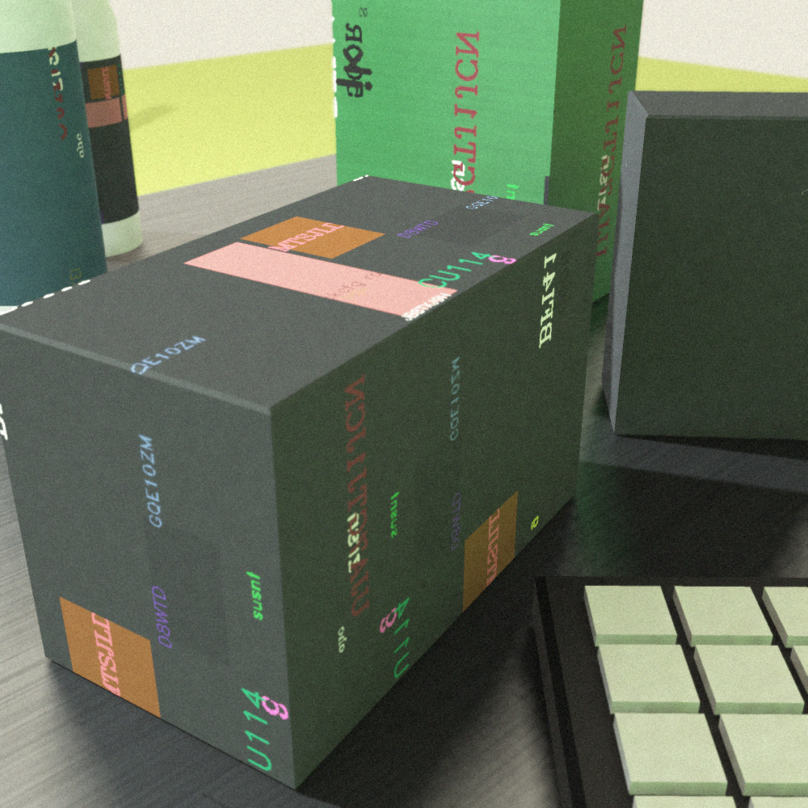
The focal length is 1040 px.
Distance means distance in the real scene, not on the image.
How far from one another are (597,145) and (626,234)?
0.09 metres

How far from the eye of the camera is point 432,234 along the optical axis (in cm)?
23.6

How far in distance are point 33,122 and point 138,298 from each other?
0.18 m

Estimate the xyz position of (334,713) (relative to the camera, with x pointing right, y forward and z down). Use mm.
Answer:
(-13, 199, 59)

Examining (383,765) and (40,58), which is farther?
(40,58)

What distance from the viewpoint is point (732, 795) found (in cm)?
17.5

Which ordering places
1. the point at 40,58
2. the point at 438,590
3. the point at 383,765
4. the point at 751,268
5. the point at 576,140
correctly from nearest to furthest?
1. the point at 383,765
2. the point at 438,590
3. the point at 751,268
4. the point at 40,58
5. the point at 576,140

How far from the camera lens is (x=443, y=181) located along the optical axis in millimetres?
390

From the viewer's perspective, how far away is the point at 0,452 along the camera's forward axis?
0.31 metres

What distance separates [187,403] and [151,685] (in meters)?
0.07

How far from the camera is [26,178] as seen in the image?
357mm

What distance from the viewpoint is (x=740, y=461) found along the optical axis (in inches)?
11.96

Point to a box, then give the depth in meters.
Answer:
[295, 452], 0.166 meters

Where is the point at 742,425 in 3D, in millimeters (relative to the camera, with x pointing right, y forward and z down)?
(102, 313, 6)

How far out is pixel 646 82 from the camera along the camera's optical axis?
4.71 m

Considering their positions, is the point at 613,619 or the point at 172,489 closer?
the point at 172,489

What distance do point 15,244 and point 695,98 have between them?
23.1cm

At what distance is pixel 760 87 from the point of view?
459.2 centimetres
